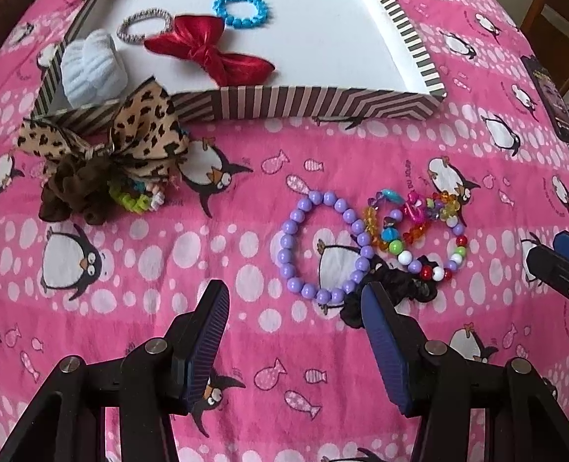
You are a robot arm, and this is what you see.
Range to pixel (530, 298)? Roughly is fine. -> The depth is 20 centimetres.
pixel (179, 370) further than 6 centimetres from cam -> yes
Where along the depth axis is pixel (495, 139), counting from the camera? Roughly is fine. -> 25 centimetres.
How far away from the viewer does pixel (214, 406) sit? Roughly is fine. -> Around 16 centimetres.
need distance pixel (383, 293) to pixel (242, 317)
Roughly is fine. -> Looks like 10 centimetres.
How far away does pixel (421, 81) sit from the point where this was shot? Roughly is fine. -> Pixel (421, 81) sits about 23 centimetres away.
